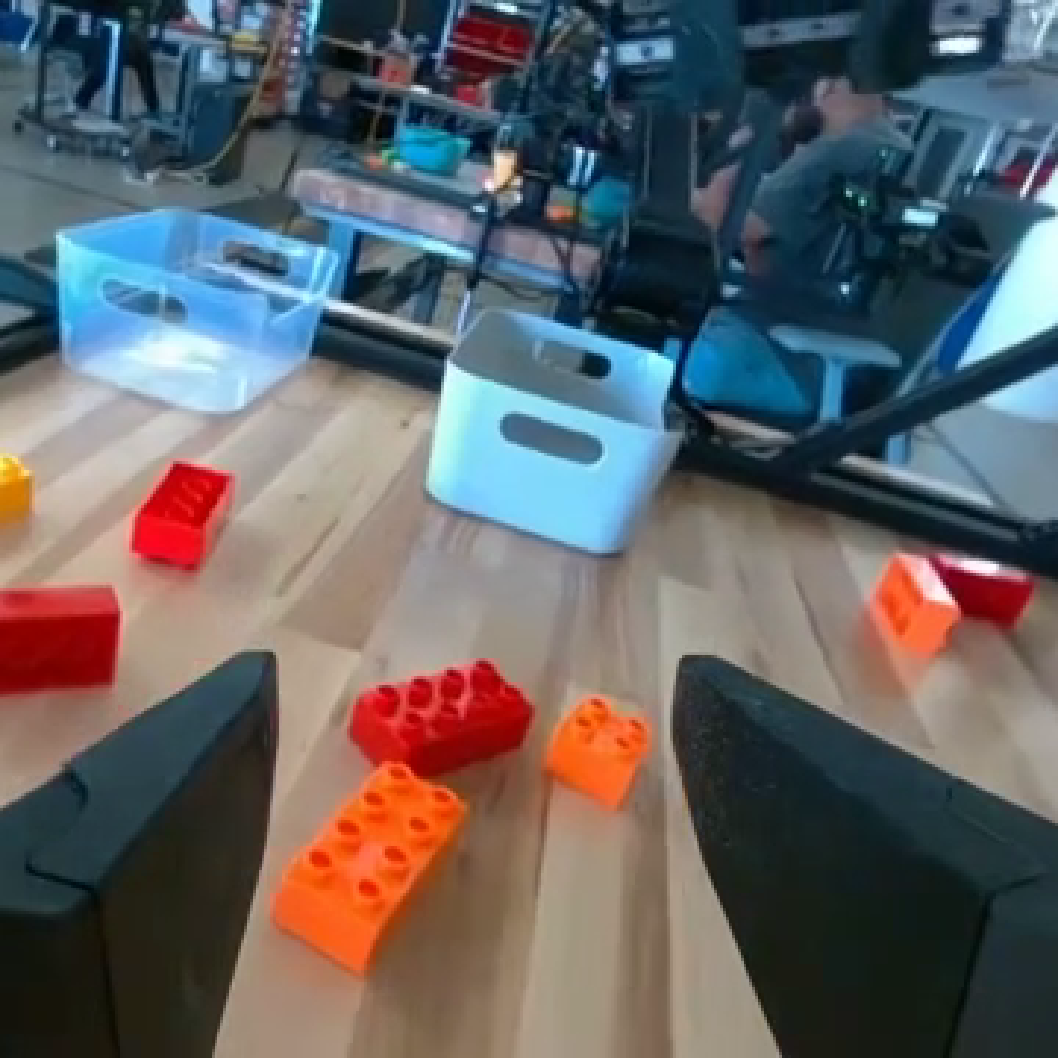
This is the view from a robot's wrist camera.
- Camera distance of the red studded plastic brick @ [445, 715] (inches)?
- 13.6 inches
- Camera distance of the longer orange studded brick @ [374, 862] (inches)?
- 10.8 inches
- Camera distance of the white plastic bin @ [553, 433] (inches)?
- 21.0 inches
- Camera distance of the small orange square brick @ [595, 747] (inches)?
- 13.8 inches
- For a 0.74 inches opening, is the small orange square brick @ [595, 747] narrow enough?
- no
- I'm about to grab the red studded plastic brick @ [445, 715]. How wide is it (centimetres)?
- 3.6 centimetres
